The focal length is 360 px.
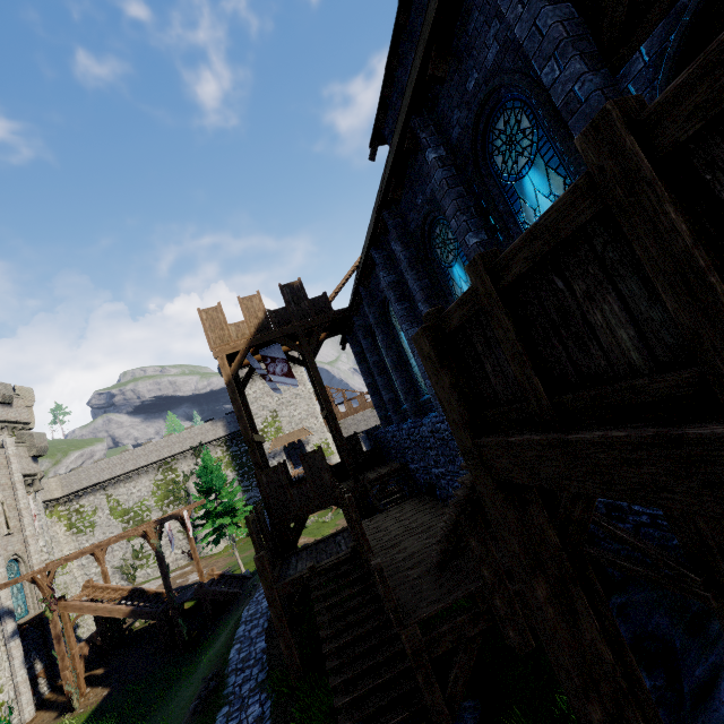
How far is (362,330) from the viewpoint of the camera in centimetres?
1775

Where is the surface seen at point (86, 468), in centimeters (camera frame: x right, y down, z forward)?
(-3579, 1389, 4703)

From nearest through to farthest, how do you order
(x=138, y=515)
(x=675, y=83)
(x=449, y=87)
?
(x=675, y=83)
(x=449, y=87)
(x=138, y=515)

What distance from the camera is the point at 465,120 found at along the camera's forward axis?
6535 mm

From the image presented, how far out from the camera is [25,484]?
2673cm

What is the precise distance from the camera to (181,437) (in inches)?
1949

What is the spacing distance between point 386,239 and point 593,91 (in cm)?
808

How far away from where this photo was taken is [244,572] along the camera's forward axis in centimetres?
2794

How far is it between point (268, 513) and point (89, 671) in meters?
20.9

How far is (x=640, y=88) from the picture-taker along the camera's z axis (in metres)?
3.80

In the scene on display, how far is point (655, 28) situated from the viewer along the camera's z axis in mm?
3541

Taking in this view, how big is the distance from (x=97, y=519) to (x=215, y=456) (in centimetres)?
1578

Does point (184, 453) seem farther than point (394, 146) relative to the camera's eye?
Yes

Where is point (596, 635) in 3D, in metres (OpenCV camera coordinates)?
(1.75, 2.03, 2.69)

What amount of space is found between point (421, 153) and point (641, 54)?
4.23 meters

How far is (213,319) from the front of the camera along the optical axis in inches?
672

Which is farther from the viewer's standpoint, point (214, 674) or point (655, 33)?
point (214, 674)

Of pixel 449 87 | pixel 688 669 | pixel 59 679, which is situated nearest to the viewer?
pixel 688 669

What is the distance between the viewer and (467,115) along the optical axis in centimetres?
644

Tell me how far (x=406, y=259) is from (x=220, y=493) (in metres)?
31.2

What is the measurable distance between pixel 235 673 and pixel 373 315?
13.9 metres

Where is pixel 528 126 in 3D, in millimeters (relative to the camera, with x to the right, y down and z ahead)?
(2501, -3535, 5426)

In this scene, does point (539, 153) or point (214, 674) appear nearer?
point (539, 153)
